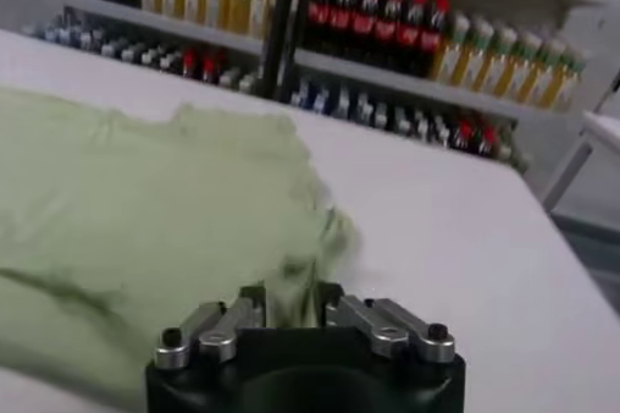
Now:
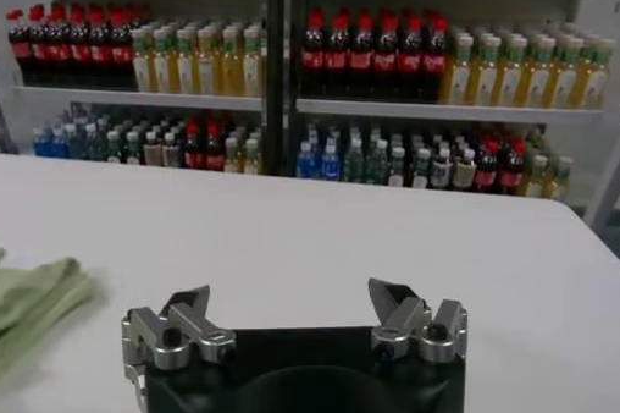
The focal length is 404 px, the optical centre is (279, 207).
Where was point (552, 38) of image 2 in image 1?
[539, 39]
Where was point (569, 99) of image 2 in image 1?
[541, 99]
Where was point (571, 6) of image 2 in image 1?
[562, 15]
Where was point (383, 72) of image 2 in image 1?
[382, 40]
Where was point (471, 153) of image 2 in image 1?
[446, 133]
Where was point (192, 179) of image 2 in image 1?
[198, 89]
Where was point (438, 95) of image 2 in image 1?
[427, 72]
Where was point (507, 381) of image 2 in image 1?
[442, 273]
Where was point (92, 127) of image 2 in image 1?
[86, 38]
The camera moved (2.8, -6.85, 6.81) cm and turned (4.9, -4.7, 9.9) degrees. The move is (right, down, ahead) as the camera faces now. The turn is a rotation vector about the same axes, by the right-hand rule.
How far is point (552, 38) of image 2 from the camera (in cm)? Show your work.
In image 1: (539, 39)
Lens distortion: small
Without the rotation = (539, 39) rotated by (-4.9, 4.7, -9.9) degrees = (546, 25)
Parallax in y = 25 - 38 = -13 px
Pixels from centre = 25 - 207 = -182 px
Depth = (focal length × move down - pixels from centre × move ahead) / parallax = (404 × (-6.85) - (-182) × 6.81) / (-13) = (-2767.4 - (-1239.42)) / (-13) = -1527.98 / (-13) = 117.5 cm
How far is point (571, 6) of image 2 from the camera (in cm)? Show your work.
In image 1: (562, 15)
Lens distortion: small
Without the rotation = (562, 15) rotated by (-4.9, 4.7, -9.9) degrees = (565, -3)
Parallax in y = -3 - 6 = -9 px, too small to triangulate
Depth by eye ≈ 136.0 cm
